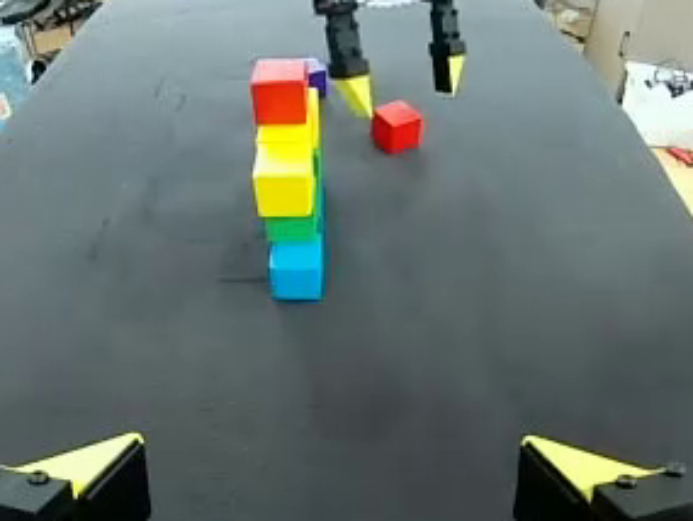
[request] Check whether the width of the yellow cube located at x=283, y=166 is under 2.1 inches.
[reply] yes
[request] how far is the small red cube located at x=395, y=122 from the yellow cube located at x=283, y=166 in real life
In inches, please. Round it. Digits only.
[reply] 7
